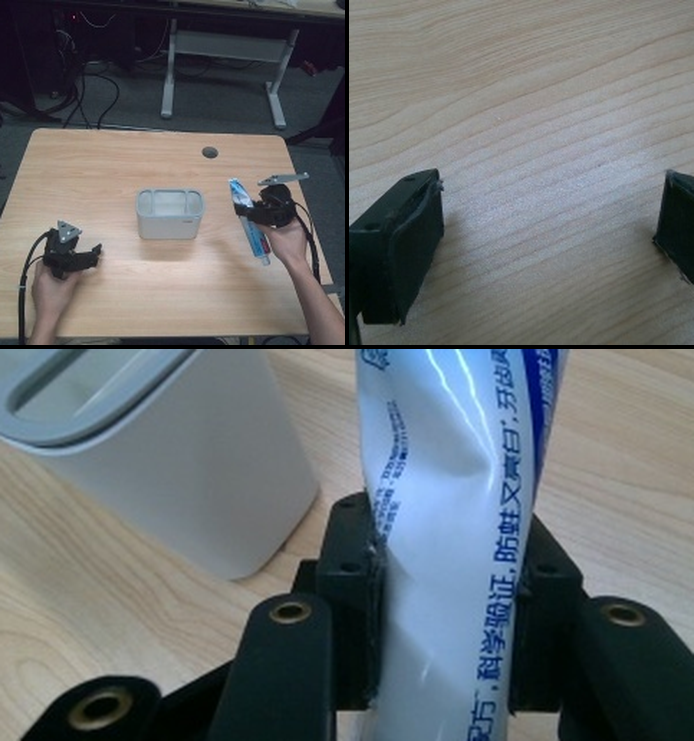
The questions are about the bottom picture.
### How far off is the spot at (333,599) from whoever took this picture (centimeters)?
Roughly 7.8 cm

### How far off is the spot at (489,437) from whoever took this picture (centimeters)?
Roughly 6.6 cm

### How far off is the spot at (667,463) from whoever took this picture (centimeters)?
Roughly 20.8 cm

### How far off is the spot at (169,558) from whoever took this picture (centimeters)?
Roughly 24.3 cm

### How far off is the spot at (202,502) from whoever took this picture (centimeters)?
Roughly 17.3 cm

